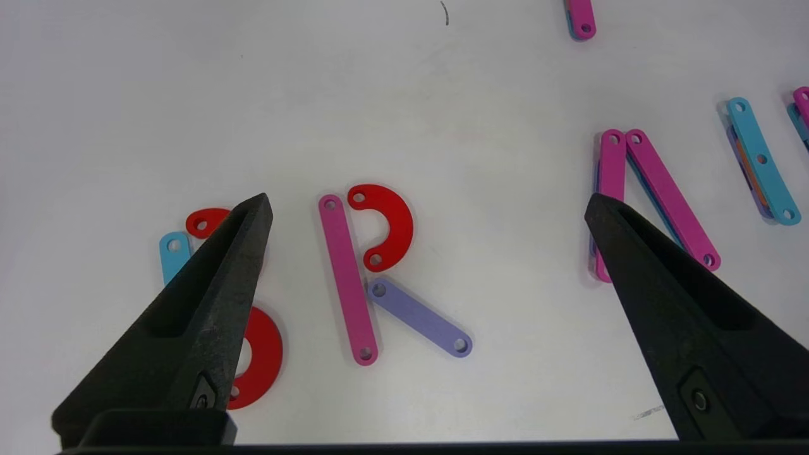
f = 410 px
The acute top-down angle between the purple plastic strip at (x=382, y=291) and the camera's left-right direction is 34 degrees.
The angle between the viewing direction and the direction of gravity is 15 degrees.
